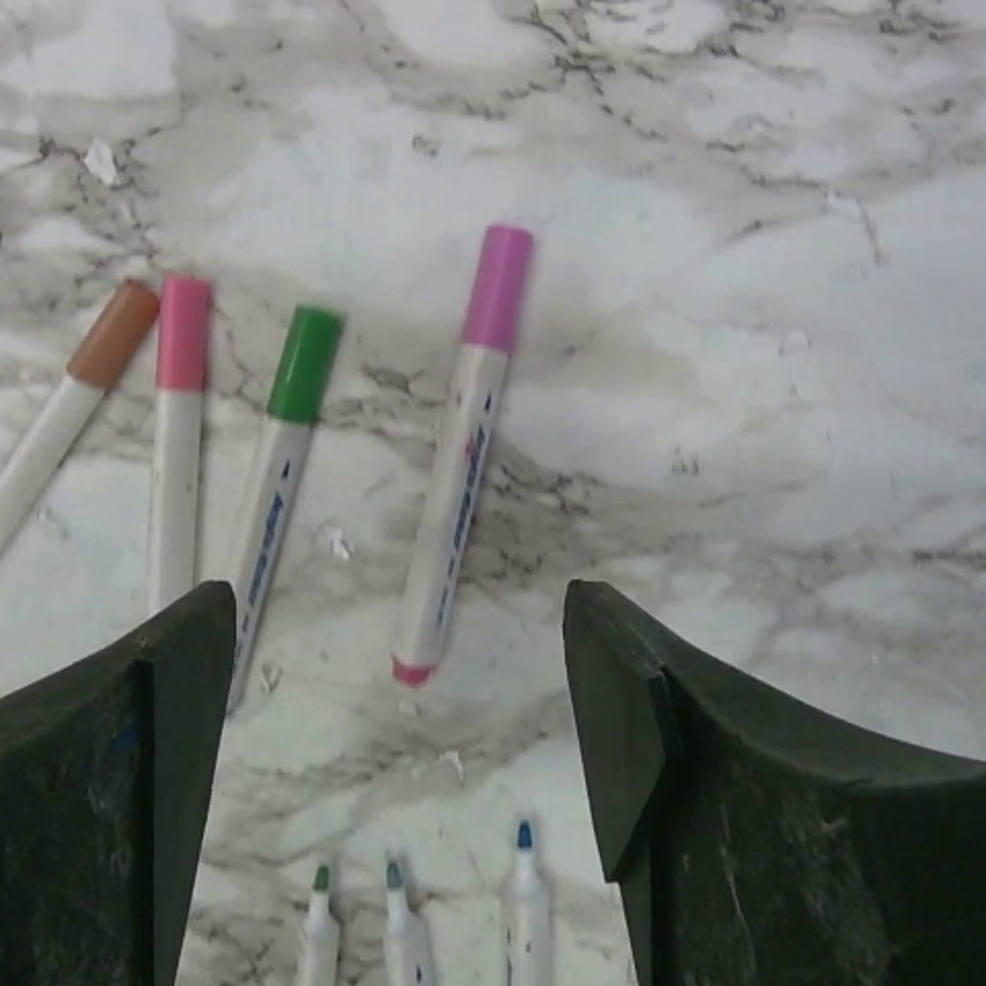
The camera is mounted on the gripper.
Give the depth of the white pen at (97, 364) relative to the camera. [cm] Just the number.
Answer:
22.0
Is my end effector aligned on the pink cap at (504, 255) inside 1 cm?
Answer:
No
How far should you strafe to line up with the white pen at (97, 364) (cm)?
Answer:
left: 8.5
